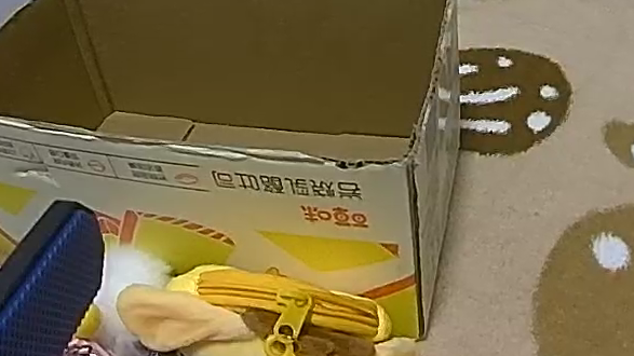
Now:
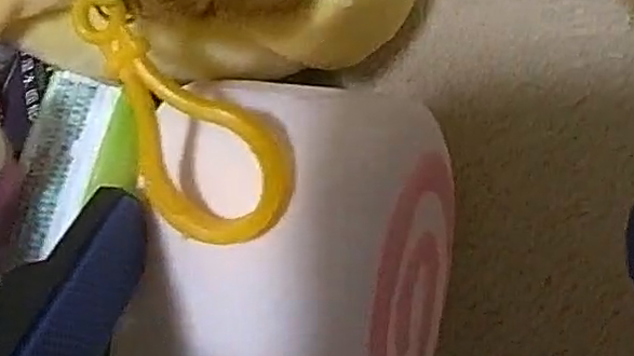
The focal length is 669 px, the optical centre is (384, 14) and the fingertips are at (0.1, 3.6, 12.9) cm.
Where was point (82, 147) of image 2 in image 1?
out of view
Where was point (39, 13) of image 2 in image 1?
[223, 339]
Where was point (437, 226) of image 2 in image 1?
out of view
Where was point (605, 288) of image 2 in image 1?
out of view
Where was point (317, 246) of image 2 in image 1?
out of view
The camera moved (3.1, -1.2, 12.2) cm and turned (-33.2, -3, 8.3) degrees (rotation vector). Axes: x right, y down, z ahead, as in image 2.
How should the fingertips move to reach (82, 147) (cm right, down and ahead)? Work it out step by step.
Match in image 1: out of view, so can't triangulate
Depth by eye ≈ 11.8 cm
Right of the camera ≈ -5.8 cm
Down from the camera ≈ 2.6 cm
Offset = (right, down, depth) − fingertips = (-5.8, 2.6, 11.8) − (0.1, 3.6, 12.9) = (-5.9, -1.0, -1.1) cm
If I closed now, would that point be between the fingertips? no
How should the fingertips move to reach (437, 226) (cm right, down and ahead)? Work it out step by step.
Match in image 1: out of view, so can't triangulate
Depth by eye ≈ 11.9 cm
Right of the camera = (x − centre x) × depth / focal length = (437 − 384) × 11.9 / 669 = 0.9 cm
Down from the camera = (y − centre y) × depth / focal length = (226 − 14) × 11.9 / 669 = 3.8 cm
Offset = (right, down, depth) − fingertips = (0.9, 3.8, 11.9) − (0.1, 3.6, 12.9) = (0.8, 0.2, -1.0) cm
If I closed now, would that point be between the fingertips? yes
